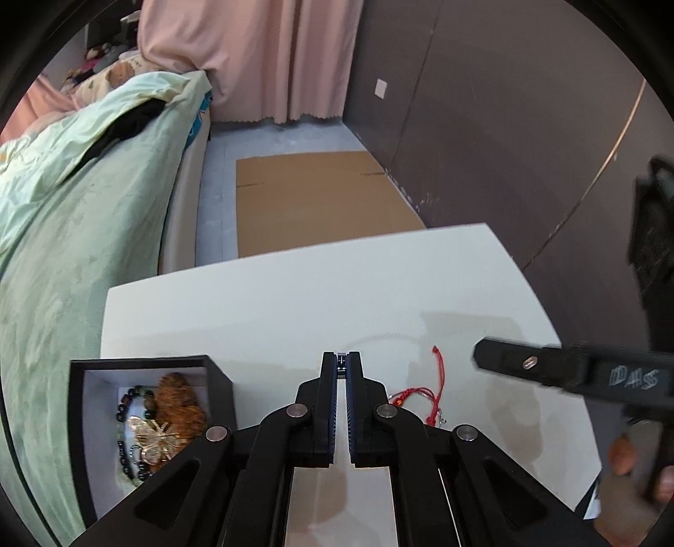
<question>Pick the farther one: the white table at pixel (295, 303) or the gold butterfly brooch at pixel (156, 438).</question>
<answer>The white table</answer>
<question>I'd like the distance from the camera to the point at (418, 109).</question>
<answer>Roughly 0.774 m</answer>
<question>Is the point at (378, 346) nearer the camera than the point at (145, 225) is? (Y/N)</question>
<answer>Y</answer>
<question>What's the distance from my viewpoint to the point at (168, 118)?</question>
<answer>Roughly 0.429 m</answer>
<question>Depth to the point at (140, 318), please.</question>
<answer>Roughly 0.171 m</answer>
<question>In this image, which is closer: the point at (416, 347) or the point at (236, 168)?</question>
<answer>The point at (416, 347)</answer>
